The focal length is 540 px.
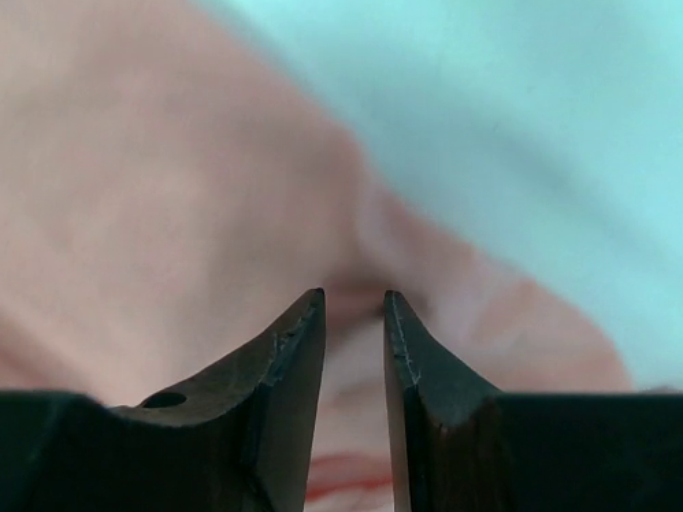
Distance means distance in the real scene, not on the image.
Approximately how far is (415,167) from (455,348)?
0.059 meters

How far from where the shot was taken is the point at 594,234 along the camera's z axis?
18.1cm

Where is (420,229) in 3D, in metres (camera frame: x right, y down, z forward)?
(0.023, -0.008, 0.157)

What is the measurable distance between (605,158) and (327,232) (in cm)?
9.6

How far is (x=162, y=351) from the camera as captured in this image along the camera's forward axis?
0.153m

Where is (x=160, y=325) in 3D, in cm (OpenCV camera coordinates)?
(-4.9, 1.9, 15.0)

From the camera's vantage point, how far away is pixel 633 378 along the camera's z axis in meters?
0.217

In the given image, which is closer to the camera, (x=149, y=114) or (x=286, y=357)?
(x=286, y=357)

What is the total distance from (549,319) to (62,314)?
0.148 meters

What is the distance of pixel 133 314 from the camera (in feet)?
0.482

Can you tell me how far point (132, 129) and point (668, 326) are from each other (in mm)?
208

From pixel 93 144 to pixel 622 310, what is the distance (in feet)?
0.609

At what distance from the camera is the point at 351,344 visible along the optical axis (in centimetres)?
16.4

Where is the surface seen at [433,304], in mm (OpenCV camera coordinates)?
(28, 15, 163)

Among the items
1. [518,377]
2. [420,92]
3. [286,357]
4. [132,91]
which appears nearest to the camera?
[286,357]

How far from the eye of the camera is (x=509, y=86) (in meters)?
0.151

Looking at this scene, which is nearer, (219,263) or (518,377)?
(219,263)

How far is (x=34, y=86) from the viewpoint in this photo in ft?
0.395

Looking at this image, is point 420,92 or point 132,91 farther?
point 420,92

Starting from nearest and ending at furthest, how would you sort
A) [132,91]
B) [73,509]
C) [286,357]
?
[73,509]
[286,357]
[132,91]

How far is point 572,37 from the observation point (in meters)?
0.149

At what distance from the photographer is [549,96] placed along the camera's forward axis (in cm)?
15.5

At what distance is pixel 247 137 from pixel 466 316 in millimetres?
86
